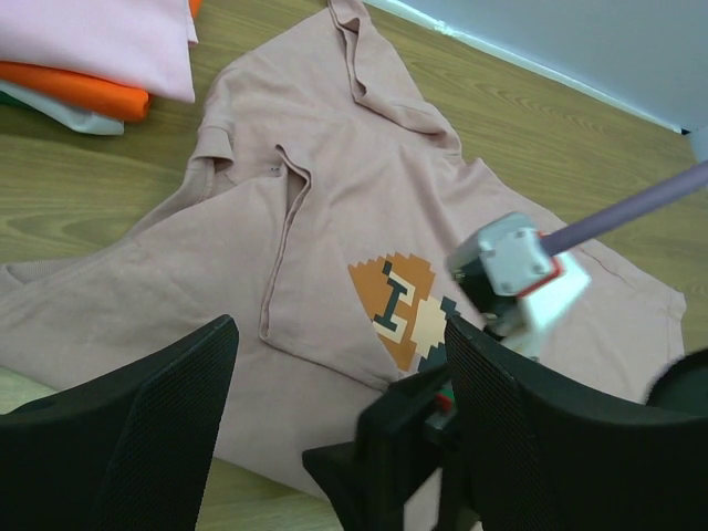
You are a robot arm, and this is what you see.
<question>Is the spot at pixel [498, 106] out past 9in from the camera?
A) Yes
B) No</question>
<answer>A) Yes</answer>
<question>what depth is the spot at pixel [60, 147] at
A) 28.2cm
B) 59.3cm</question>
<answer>A) 28.2cm</answer>
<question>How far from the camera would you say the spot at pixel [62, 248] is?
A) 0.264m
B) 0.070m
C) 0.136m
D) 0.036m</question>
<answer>A) 0.264m</answer>
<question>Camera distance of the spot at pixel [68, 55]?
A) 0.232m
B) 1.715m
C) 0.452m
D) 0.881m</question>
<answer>A) 0.232m</answer>
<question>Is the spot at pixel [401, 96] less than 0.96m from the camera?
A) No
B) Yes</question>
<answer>B) Yes</answer>
